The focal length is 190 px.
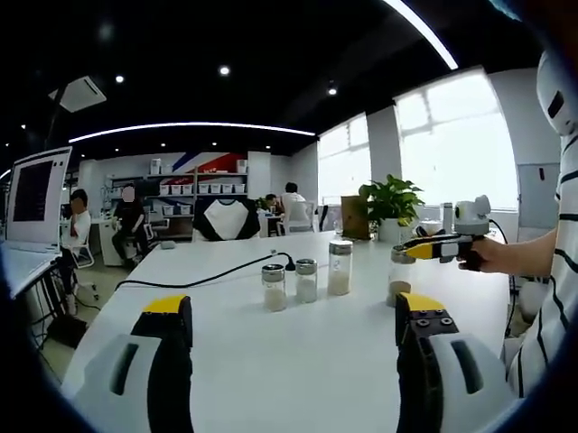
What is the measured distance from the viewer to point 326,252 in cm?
79.8

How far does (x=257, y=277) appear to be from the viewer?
0.521m

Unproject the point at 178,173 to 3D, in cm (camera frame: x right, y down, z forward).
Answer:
(-321.9, -112.3, 444.8)

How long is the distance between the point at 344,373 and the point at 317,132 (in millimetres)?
4745

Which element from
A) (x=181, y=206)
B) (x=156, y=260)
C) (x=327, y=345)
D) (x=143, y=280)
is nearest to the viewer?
(x=327, y=345)

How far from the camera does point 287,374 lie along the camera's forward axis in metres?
0.172

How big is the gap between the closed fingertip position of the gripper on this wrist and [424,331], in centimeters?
9.0

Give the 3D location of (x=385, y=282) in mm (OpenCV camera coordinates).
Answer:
(241, 183, 441)

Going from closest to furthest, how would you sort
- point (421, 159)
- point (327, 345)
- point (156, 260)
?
point (327, 345), point (156, 260), point (421, 159)

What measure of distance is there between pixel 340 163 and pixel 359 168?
61.5cm

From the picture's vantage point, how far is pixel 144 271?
0.462 meters

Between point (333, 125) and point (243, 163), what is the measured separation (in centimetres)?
266.8

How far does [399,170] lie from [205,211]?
260.7 centimetres

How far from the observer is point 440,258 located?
24.9 cm

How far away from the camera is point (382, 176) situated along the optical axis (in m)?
2.789

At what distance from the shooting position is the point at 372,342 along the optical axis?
8.77 inches

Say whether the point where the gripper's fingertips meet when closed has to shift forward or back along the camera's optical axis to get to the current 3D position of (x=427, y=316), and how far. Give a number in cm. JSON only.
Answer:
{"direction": "back", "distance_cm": 5.7}

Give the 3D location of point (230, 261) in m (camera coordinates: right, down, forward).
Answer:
(-0.242, 0.177, 0.672)

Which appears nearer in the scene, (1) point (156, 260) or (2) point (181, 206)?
(1) point (156, 260)

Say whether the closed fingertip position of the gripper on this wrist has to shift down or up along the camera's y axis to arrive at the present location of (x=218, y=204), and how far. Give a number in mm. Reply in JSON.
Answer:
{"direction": "up", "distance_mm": 122}

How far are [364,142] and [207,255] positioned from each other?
10.882 ft

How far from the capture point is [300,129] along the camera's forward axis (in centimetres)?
416.1

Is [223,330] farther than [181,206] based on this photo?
No

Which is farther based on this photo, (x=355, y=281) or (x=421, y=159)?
(x=421, y=159)

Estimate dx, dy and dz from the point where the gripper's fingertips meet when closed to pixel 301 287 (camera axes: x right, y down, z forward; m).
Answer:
(0.016, 0.100, 0.247)

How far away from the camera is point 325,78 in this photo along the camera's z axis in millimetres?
2287

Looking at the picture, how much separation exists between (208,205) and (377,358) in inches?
51.12
